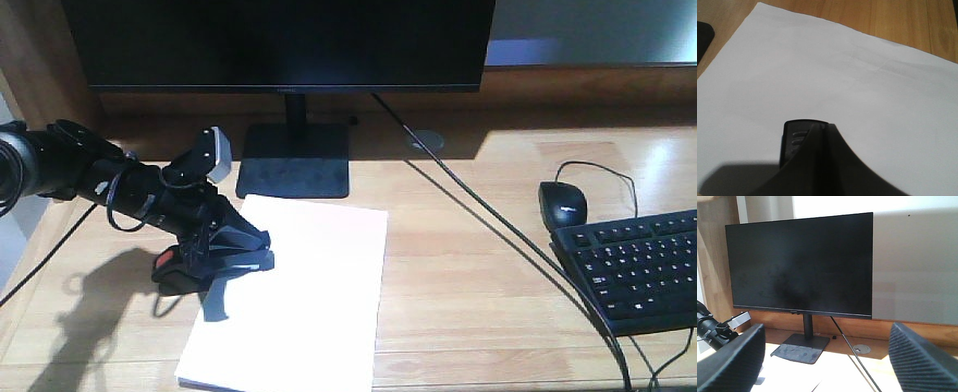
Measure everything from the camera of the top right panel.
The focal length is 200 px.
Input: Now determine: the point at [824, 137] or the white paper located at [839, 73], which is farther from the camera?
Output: white paper located at [839, 73]
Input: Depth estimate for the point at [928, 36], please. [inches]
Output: 10.2
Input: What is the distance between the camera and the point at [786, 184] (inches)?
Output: 2.5
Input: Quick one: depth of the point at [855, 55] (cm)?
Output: 24.1
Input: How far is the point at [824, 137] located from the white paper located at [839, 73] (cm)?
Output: 13.5
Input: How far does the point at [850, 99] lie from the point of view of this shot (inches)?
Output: 8.4
